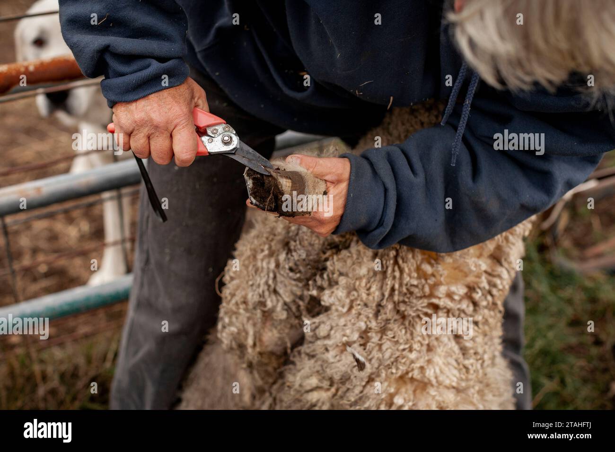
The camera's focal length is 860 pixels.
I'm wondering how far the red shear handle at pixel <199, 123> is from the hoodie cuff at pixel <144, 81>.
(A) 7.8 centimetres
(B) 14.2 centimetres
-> (A)
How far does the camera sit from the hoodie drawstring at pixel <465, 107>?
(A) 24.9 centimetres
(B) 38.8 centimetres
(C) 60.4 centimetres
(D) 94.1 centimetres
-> (D)
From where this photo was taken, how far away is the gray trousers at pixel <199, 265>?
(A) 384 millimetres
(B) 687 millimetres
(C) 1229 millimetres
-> (C)
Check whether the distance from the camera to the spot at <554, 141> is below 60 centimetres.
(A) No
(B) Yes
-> (A)
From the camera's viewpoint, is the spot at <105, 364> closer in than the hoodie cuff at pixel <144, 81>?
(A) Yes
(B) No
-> (B)
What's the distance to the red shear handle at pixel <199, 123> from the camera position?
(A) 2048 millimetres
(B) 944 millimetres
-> (B)
